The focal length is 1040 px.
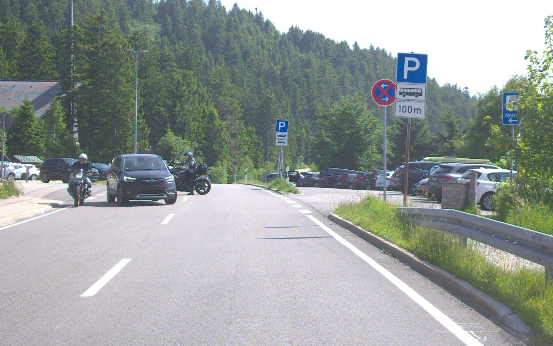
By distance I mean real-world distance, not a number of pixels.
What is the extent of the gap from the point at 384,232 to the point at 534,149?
688cm

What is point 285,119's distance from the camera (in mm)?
50280

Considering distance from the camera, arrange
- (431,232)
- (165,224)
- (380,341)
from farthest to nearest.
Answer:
1. (165,224)
2. (431,232)
3. (380,341)

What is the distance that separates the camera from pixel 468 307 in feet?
34.2

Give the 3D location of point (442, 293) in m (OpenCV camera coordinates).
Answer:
(1.83, 1.32, 11.43)

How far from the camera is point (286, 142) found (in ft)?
166

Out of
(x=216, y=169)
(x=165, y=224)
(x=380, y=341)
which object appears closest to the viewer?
(x=380, y=341)

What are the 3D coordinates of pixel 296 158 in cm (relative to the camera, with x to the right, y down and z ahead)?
(88, -63, 4494)

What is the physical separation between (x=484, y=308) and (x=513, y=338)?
1562 mm

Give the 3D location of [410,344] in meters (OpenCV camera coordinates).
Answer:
(1.09, 1.39, 8.43)

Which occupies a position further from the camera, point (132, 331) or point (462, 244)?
point (462, 244)

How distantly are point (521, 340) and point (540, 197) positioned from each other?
42.4 feet

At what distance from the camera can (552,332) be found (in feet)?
28.8

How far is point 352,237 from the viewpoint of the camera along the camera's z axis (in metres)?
19.3

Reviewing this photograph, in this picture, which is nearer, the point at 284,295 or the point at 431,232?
the point at 284,295

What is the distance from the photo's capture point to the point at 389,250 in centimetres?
1652

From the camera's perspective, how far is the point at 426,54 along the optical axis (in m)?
20.2

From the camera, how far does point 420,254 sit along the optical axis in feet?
48.4

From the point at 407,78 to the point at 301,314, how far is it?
11.0 metres

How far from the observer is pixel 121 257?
609 inches

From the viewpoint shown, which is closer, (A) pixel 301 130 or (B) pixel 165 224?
(B) pixel 165 224

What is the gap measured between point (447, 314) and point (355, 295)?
159 centimetres

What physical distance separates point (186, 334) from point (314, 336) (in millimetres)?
1096
